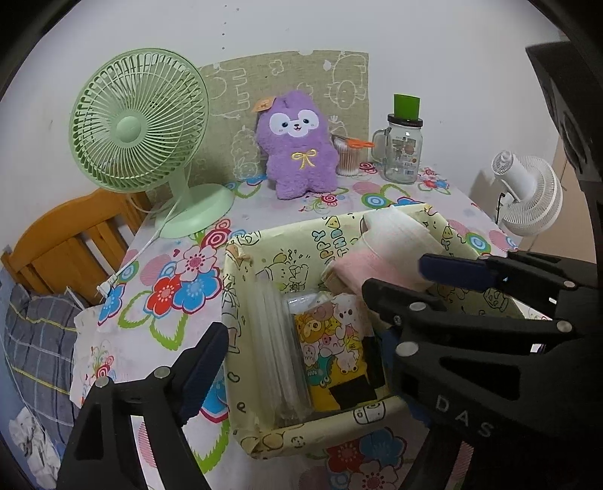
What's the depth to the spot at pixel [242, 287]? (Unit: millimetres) around 170 mm
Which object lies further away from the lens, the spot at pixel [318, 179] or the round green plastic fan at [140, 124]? the spot at pixel [318, 179]
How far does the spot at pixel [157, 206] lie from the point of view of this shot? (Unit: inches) around 18.5 in
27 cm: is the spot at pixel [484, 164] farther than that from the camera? yes
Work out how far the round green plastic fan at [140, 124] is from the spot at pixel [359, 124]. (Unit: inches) around 17.9 in
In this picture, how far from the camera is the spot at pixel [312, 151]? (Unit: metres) around 0.375 m
